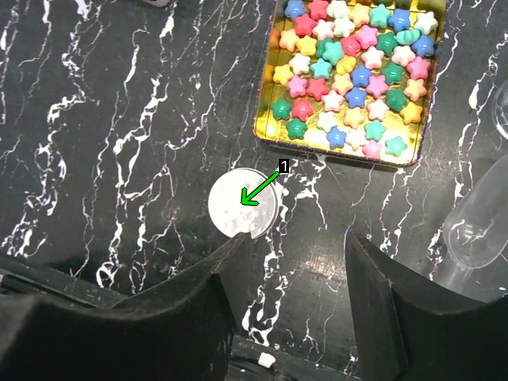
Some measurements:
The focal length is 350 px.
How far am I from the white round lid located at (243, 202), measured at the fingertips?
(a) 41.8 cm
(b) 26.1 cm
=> b
